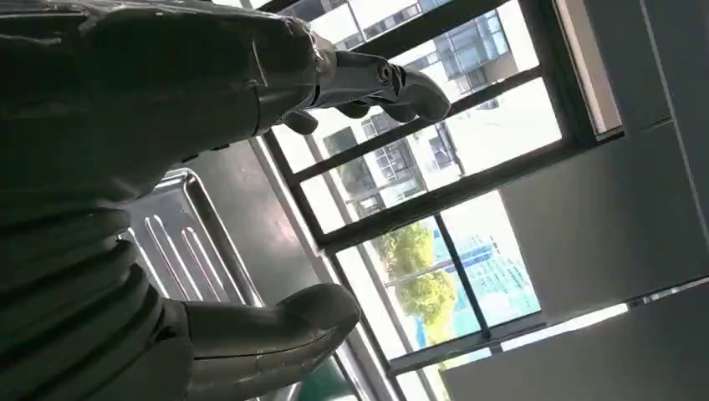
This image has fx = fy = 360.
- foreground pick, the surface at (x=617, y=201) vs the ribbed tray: The ribbed tray
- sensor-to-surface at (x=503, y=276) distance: 274 cm
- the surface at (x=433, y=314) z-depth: 293 cm
